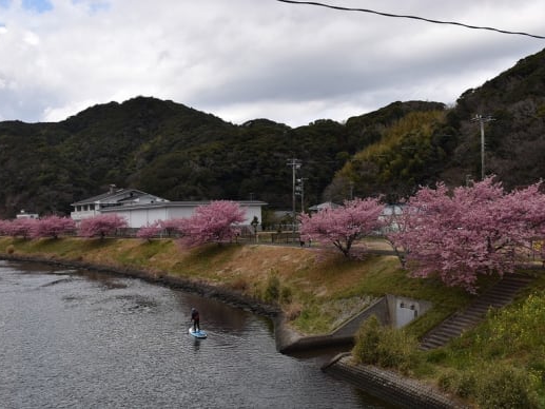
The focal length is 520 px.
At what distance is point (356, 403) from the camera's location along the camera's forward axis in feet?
65.5

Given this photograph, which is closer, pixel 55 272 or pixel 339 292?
pixel 339 292

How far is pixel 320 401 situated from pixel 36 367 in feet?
47.7

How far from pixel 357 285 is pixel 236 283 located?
14.5 metres

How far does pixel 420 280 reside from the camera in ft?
95.9

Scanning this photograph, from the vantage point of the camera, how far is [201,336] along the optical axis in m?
30.5

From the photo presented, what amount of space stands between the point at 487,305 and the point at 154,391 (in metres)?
15.6

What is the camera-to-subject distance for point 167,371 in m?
24.7

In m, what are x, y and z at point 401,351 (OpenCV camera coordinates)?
(5.27, 6.03, 21.46)

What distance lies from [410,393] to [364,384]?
2.52 m

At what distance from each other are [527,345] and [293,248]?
28558 mm

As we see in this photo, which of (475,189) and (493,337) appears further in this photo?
(475,189)

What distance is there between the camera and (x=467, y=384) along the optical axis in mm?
17686

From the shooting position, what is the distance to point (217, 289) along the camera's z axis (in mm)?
46300

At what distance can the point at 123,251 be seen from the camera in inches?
2736

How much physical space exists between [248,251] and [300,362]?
26.6 meters

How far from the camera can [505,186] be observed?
71.7 metres

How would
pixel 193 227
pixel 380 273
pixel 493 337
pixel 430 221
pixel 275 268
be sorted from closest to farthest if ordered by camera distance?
pixel 493 337, pixel 430 221, pixel 380 273, pixel 275 268, pixel 193 227

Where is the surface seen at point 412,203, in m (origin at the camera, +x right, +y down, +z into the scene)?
(7.93, -0.03, 29.64)

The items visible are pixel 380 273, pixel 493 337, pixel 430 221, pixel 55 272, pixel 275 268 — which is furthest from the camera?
pixel 55 272

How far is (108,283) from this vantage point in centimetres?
5543

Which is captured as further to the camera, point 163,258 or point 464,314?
point 163,258

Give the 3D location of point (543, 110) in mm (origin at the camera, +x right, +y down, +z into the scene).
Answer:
(39021, -13591, 75616)
